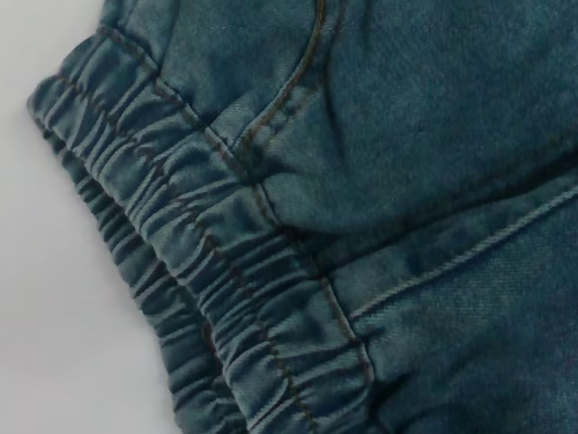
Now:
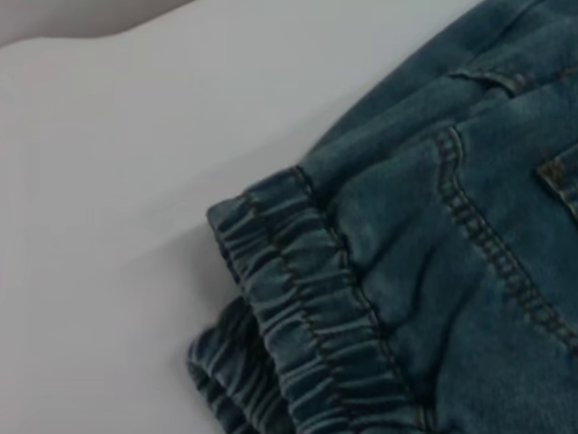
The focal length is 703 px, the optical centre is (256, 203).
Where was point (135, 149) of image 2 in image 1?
out of view
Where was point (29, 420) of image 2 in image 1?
out of view
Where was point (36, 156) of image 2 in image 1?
out of view
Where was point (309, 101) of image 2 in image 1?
out of view
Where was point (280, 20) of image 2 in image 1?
out of view
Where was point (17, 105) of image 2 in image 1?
out of view
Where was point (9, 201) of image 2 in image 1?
out of view
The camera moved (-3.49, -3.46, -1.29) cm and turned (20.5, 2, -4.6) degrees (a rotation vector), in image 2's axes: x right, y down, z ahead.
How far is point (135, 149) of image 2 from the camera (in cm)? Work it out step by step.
In image 1: out of view, so can't triangulate
Estimated depth ~ 31.0 cm
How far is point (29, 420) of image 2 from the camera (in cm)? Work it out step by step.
In image 1: out of view, so can't triangulate
Estimated depth ~ 25.9 cm
